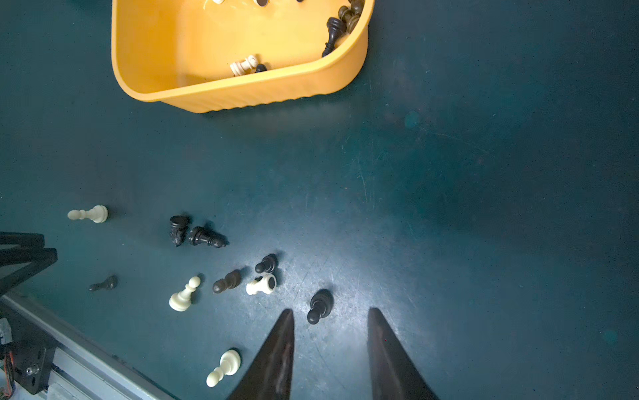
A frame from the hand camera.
Prompt: tell me up or down in the wrist image to point at the shallow yellow-orange plastic storage box located at <178, 42>
Response: Move the hand up.

Prompt: Along the approach axis only, how far from the fingertips to the cream-white turned pawn located at <180, 299> (centimetres)?
Response: Something like 11.0 cm.

Prompt: For alignment with the toppled white pawn located at <96, 214>, is a rightward move of the end effector required? True or false?
Response: False.

Prompt: After a 10 cm push forward along its pointing axis, is the end effector still shy of the toppled white pawn located at <96, 214>? True or false?
Response: True.

Prompt: to reach the shallow yellow-orange plastic storage box located at <178, 42> do the jaws go right? True or false?
Response: False.

